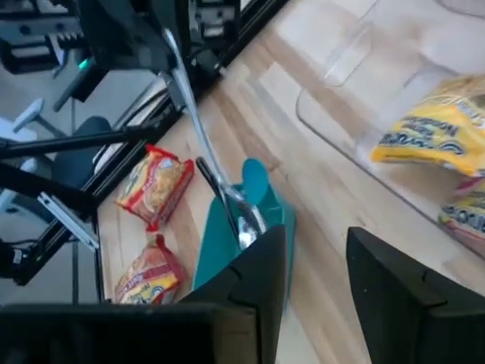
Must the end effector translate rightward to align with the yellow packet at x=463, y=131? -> yes
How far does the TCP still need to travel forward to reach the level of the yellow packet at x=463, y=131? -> It's 154 millimeters.
